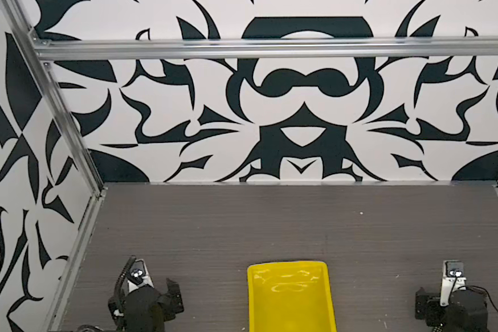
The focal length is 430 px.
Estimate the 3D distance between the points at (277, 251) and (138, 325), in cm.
44.7
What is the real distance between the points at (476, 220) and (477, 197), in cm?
8.1
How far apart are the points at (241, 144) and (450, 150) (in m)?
0.577
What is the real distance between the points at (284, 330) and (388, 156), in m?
0.580
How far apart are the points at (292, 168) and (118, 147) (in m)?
0.479
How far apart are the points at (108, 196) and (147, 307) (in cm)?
60.6
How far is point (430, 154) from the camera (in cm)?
121.1
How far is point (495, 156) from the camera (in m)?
1.207
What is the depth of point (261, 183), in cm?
128.4
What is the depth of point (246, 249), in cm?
110.9
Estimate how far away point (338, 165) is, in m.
1.241
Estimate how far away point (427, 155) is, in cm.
121.6
